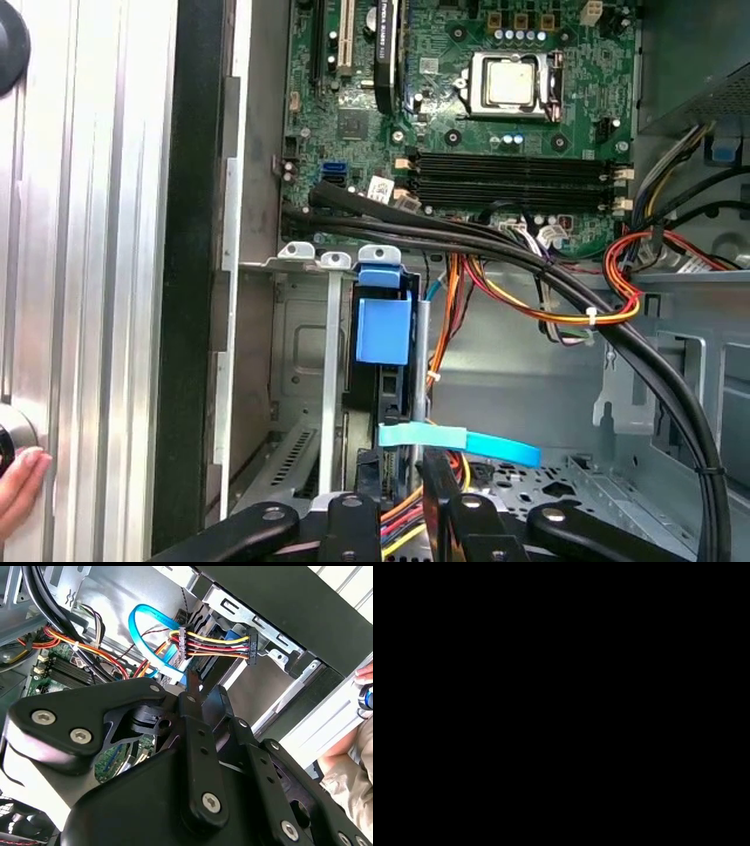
The real-world distance between pixel column 51, row 669 and the black connector at pixel column 182, row 643 is approximately 24.2 centimeters.
The range from the camera to pixel column 237, row 650 is 16.1 centimeters.
Pixel column 302, row 664 has a depth from the camera of 17.0 centimeters.
The distance between the lens and the black connector at pixel column 182, row 643 is 16.5 centimeters.
From the viewpoint of this photo, pixel column 296, row 682 is 17.9 centimeters away.
